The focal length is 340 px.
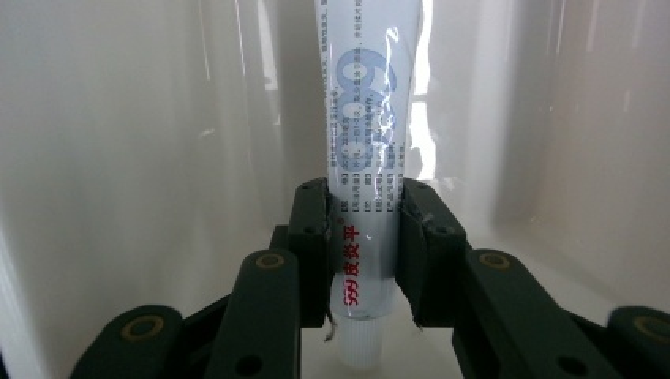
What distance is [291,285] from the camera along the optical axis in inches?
2.53

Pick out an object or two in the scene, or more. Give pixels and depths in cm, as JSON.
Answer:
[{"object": "tube", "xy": [364, 180], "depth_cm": 8.7}]

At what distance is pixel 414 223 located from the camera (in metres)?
0.083

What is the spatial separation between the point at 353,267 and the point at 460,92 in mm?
115

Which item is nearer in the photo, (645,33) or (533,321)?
(533,321)

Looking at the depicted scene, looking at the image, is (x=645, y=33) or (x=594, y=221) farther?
(x=594, y=221)

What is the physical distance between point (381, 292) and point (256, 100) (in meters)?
0.115

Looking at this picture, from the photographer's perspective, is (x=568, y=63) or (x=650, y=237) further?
(x=650, y=237)

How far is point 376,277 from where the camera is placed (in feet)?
0.310

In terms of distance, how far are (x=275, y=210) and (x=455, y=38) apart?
123 mm

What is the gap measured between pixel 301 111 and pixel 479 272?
0.125 metres

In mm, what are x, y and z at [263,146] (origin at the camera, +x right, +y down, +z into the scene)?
(-36, -22, 175)

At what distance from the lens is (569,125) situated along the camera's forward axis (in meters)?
0.171

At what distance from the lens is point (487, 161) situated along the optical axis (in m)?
0.177

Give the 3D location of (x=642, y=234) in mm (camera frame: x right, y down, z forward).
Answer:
(169, 25, 188)

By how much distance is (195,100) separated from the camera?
0.550 ft

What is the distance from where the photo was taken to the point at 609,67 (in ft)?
0.531

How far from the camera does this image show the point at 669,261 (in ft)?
0.630
